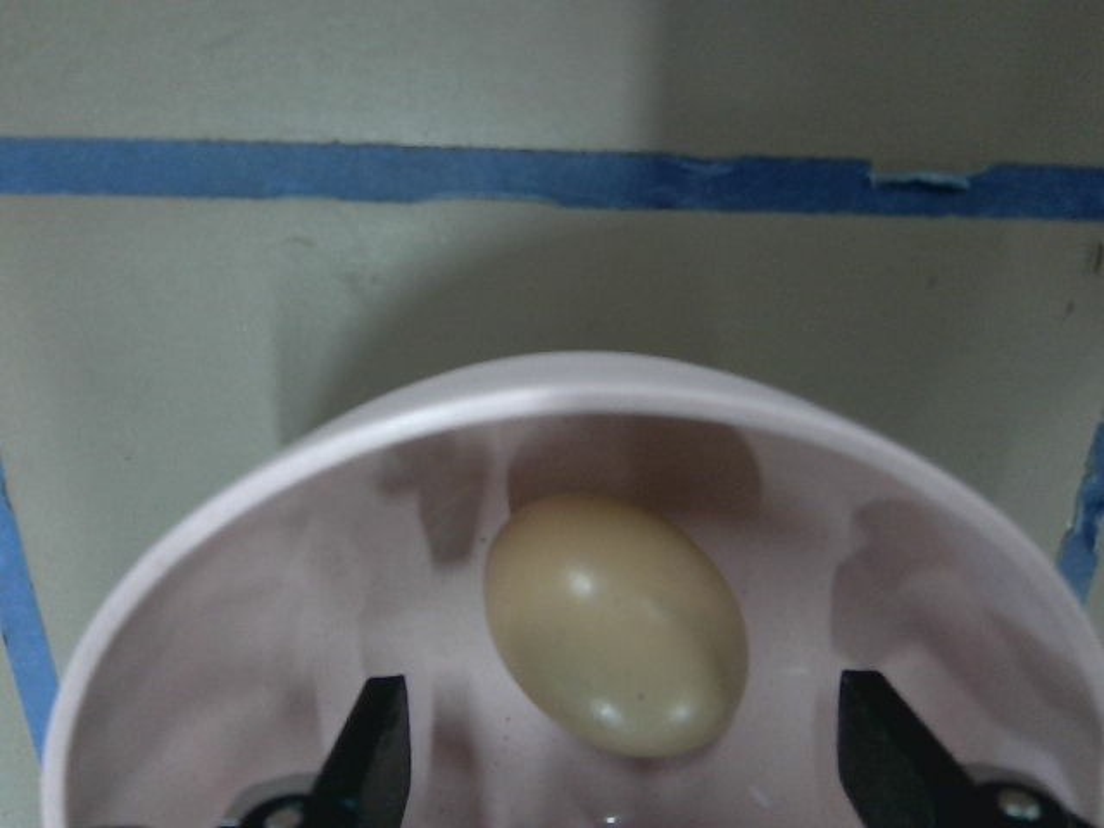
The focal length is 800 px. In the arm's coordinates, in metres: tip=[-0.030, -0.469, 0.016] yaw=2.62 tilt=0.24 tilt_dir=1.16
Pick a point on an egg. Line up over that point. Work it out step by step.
Egg: at (616, 625)
Where the gripper would land: (618, 703)
Gap right in the image ~ -0.002 m
Gap up in the image ~ 0.028 m
Image right, in the arm's axes = (cos(yaw), sin(yaw)) = (cos(2.62), sin(2.62)) = (-0.867, 0.498)
Image up, in the arm's axes = (-sin(yaw), cos(yaw)) = (-0.498, -0.867)
Move = gap right * image right + gap up * image up = -0.002 * (-0.867, 0.498) + 0.028 * (-0.498, -0.867) = (-0.012, -0.025) m
Target = tip + move = (-0.030, -0.469) + (-0.012, -0.025) = (-0.042, -0.494) m
Distance to move = sqrt((-0.012)**2 + (-0.025)**2) = 0.028 m
Lined up already (within 0.02 m)? 0.028 >= 0.02, so no
